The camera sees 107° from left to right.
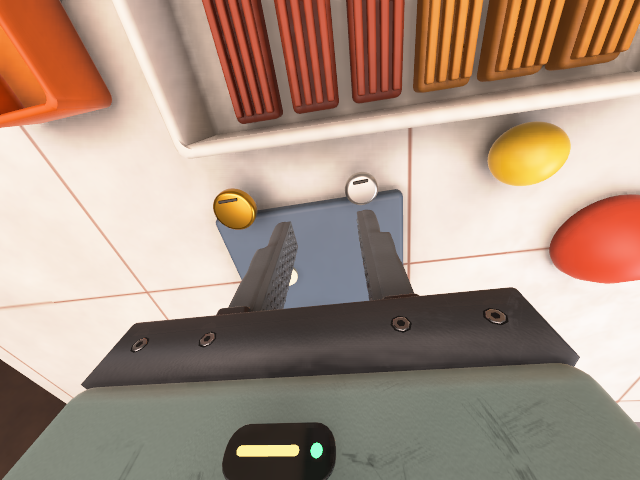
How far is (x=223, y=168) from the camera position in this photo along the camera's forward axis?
26.5 centimetres

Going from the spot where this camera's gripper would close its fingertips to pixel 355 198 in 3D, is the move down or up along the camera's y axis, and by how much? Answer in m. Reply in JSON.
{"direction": "up", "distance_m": 0.034}

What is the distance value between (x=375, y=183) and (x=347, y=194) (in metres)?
0.03

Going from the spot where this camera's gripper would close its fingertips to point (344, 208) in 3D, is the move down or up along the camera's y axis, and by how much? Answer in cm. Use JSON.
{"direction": "up", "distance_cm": 2.8}

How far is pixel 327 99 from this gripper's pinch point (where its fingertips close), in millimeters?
115

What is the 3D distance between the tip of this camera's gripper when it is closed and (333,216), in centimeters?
11.9

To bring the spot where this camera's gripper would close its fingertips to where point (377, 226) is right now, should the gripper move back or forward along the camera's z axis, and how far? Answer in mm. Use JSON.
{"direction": "back", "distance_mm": 27}

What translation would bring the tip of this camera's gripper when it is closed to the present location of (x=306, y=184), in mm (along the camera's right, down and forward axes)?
(-19, -56, 117)

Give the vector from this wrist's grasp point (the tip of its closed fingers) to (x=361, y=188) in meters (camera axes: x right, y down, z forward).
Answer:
(0.036, -0.042, 0.073)

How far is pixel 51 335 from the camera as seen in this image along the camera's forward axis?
45.3 cm

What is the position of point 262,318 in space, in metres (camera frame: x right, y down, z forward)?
(-0.016, 0.022, 0.067)

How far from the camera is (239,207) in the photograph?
0.783 ft

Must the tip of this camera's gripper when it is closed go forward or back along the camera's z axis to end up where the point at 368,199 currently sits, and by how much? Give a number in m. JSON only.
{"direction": "forward", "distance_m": 0.079}

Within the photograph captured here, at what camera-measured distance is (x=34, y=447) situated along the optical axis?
4.8 cm

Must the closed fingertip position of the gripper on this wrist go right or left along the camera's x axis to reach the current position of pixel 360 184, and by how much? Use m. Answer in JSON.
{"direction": "right", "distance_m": 0.034}

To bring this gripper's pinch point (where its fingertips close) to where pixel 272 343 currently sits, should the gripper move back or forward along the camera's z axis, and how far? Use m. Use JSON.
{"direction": "back", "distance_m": 0.094}

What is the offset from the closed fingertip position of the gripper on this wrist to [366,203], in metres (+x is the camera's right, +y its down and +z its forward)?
(0.042, -0.029, 0.082)

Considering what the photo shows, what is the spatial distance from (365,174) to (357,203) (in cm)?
2.9

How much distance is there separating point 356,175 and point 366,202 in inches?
1.12

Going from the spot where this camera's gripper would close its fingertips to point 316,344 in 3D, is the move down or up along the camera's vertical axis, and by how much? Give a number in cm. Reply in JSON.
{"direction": "down", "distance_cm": 3.1}
